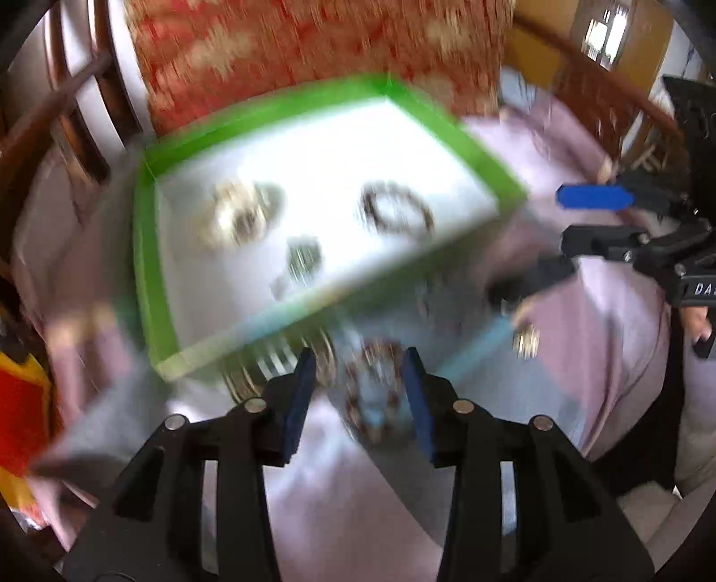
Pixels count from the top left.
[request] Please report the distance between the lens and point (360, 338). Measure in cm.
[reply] Point (360, 338) sits about 19 centimeters away.
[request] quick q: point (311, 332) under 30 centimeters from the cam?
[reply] Yes
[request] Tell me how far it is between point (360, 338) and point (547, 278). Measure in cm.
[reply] It's about 14 centimeters.
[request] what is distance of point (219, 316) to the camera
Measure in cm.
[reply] Close to 19 centimeters.
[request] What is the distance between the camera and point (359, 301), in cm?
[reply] Close to 16 centimeters.
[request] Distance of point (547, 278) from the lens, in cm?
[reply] I'd estimate 17 centimeters.
